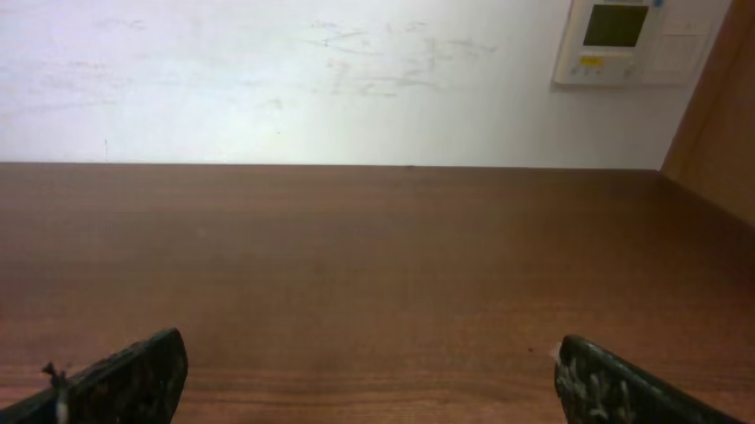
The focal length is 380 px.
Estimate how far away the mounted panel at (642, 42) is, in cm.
57.3
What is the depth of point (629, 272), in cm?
40.9
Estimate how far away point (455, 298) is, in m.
0.362
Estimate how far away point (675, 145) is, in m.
0.636
